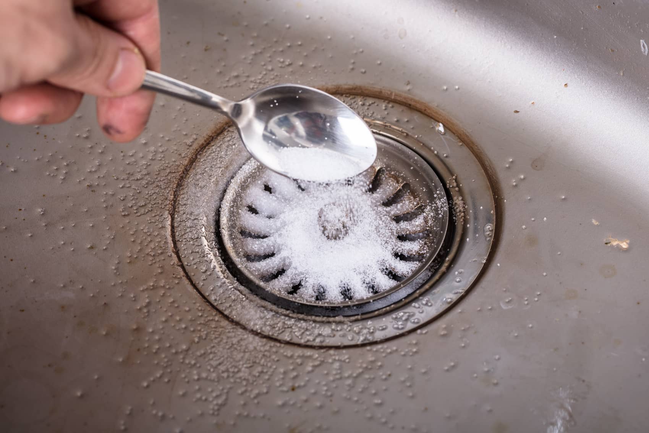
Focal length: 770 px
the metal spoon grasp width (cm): 2.9
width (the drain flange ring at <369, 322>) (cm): 11.0
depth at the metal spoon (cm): 25.4
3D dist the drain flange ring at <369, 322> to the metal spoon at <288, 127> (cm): 6.9
